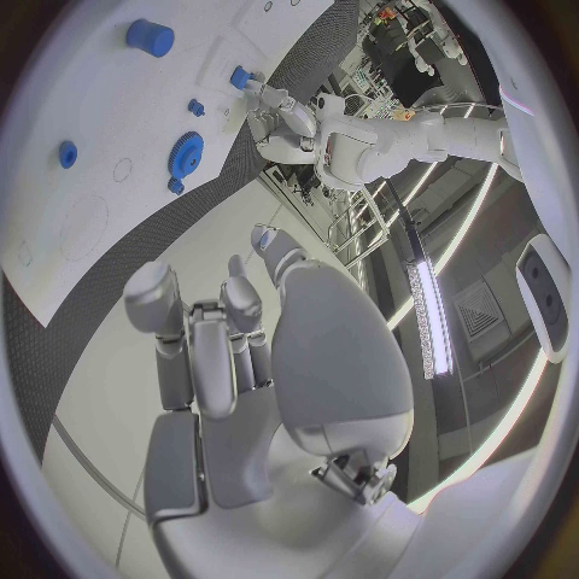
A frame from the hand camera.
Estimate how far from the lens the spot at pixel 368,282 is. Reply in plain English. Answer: 2249 millimeters from the camera.
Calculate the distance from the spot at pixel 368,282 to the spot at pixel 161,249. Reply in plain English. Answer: About 2490 millimeters.
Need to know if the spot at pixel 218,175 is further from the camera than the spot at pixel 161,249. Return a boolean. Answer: true
